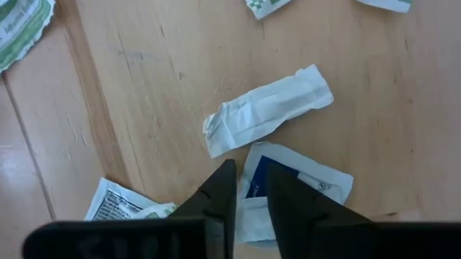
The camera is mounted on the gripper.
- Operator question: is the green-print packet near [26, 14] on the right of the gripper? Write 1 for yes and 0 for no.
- 0
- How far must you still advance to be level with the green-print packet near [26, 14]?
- 1.7 cm
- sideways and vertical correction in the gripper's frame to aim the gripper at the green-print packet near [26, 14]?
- left by 10.1 cm, up by 6.9 cm
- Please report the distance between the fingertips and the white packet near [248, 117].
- 2.6 cm
